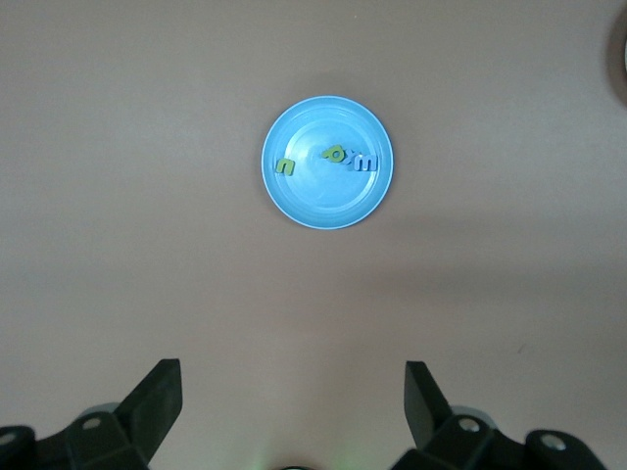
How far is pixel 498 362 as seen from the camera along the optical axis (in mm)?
650

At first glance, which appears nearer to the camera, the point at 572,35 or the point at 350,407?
the point at 572,35

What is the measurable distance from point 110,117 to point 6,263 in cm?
31.4

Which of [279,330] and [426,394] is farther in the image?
[279,330]

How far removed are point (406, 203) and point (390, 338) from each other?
0.759 feet

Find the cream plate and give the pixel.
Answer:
(625, 59)

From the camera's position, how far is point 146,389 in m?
0.12

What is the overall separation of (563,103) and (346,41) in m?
0.34

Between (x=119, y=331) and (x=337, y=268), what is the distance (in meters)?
0.40

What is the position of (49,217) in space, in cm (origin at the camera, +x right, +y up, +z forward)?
(-44.6, 3.6, 62.8)

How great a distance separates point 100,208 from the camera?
62.2 centimetres

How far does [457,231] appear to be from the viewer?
61.3cm

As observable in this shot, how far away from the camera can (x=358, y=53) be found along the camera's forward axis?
0.57 m

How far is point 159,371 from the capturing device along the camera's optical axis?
0.446 feet

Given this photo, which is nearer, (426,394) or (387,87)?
(426,394)

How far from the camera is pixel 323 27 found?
56.5cm

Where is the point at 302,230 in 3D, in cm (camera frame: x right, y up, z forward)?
(-2.3, 1.4, 62.0)

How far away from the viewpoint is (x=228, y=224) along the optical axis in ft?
2.04
